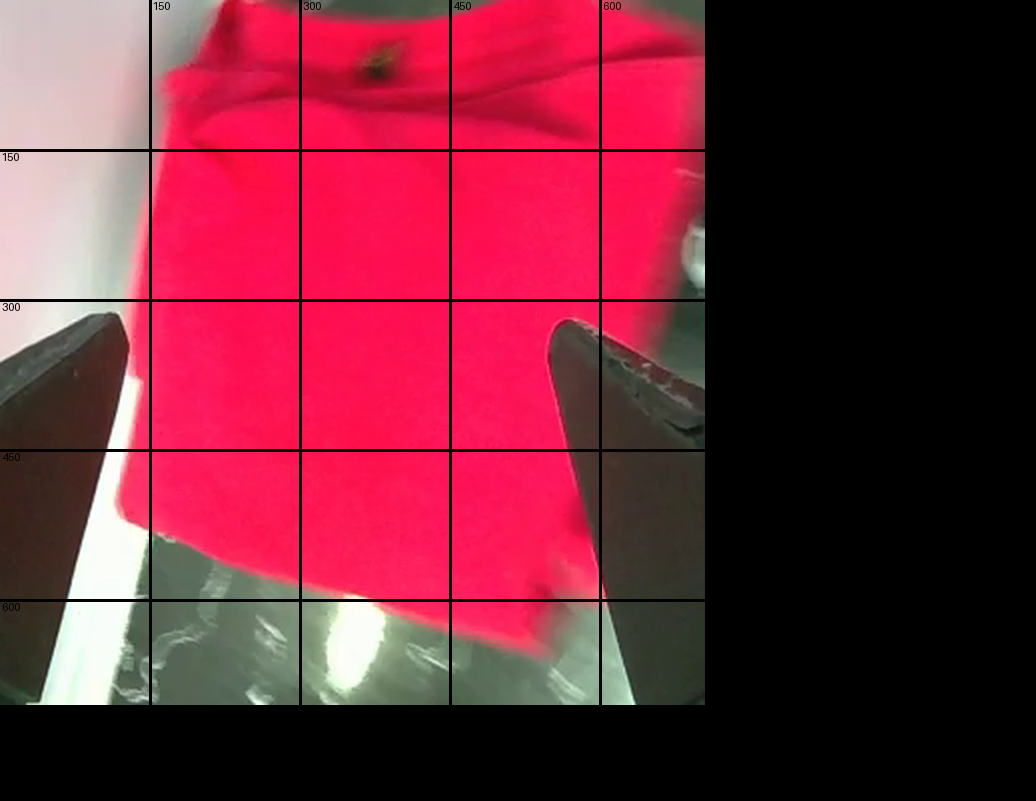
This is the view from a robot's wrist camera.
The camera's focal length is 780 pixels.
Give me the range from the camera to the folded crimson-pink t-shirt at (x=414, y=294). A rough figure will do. about 31 cm
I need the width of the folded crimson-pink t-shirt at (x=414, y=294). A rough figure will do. about 22 cm
